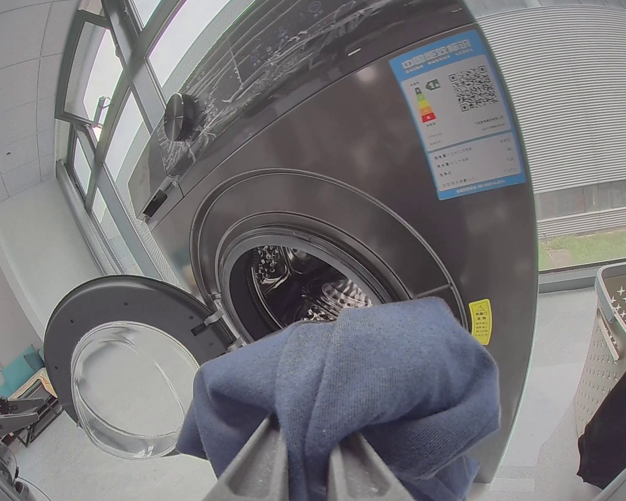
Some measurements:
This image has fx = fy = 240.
closer one? point 425,264 / point 307,376
point 307,376
How far away does point 273,317 sit from the point where this was shot (inches)? Digits only.
19.1
i need the depth for point 311,120
Use inches. Digits only.
7.5
farther from camera: point 331,174 than point 158,221?
No.
What is the distance between the camera and point 494,313 (inches)? Digits only.
7.0
